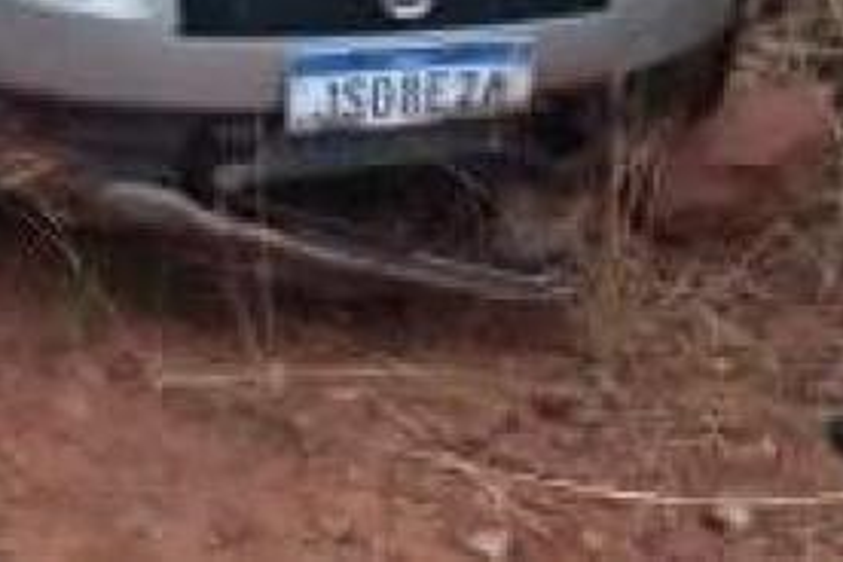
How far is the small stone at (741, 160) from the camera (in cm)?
489.8
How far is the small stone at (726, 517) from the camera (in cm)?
416.4
